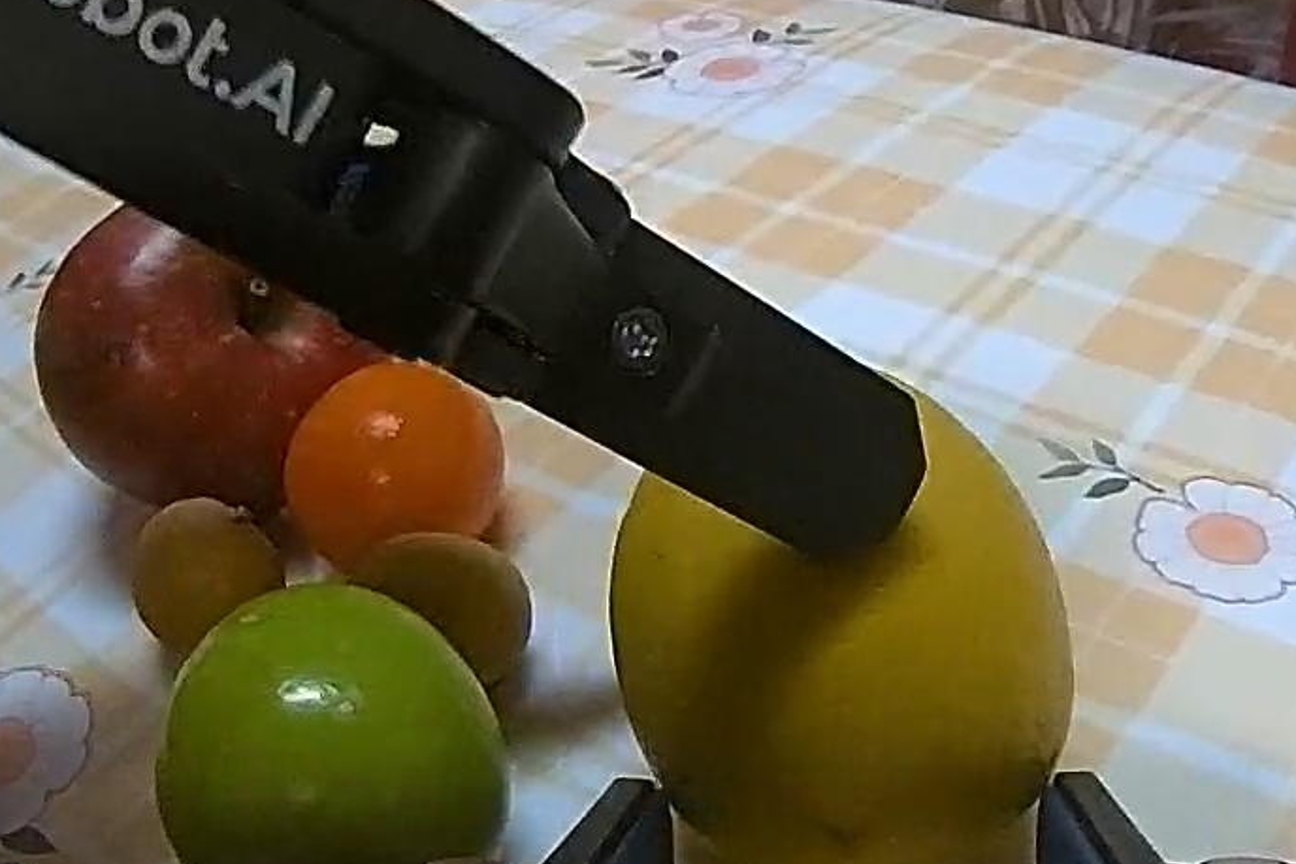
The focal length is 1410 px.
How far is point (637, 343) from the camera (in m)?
0.11
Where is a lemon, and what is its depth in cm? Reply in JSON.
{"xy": [841, 686], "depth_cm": 12.6}
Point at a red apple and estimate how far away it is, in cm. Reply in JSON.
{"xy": [157, 343], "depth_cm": 20.8}
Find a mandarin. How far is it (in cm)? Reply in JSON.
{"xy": [392, 458], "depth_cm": 20.9}
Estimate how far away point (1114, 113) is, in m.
0.35
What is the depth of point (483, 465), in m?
0.22
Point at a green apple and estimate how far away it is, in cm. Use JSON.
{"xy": [328, 757], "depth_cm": 14.9}
